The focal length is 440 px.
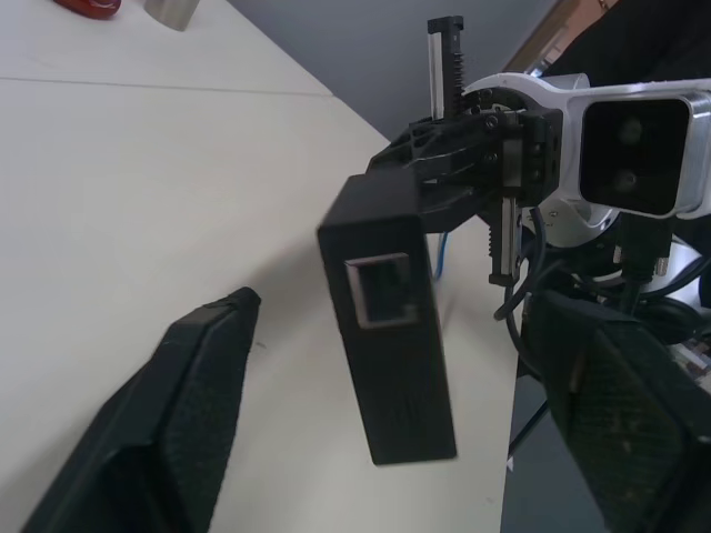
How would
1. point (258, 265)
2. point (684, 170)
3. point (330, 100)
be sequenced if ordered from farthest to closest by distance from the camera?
point (330, 100), point (258, 265), point (684, 170)

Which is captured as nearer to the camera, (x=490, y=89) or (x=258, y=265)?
(x=490, y=89)

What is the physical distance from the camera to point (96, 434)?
6.0cm

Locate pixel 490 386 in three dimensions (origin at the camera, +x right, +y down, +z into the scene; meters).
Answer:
(0.099, 0.088, 0.323)

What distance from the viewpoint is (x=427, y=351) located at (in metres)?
0.086

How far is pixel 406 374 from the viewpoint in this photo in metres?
0.087

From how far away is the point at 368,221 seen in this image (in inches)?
3.16

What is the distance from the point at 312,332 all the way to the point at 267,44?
0.531m

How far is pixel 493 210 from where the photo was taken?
0.178 m

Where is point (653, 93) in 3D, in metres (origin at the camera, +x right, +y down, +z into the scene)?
(0.099, -0.059, 0.145)

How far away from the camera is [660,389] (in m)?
0.061

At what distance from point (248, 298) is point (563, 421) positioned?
0.237ft

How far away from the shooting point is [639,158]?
15.4 centimetres

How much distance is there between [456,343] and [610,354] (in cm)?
27.2

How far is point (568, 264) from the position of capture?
329 millimetres

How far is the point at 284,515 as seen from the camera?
167mm

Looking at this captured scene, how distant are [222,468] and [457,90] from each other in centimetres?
17.6

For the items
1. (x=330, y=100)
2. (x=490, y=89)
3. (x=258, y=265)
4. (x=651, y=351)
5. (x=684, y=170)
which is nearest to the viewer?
(x=651, y=351)

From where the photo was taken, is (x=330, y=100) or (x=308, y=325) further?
(x=330, y=100)

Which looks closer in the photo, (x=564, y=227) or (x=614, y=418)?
(x=614, y=418)

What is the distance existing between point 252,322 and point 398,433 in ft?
0.135

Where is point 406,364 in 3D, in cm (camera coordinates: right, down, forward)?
(1.0, 1.9, 8.7)

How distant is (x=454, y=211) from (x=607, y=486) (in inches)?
3.75
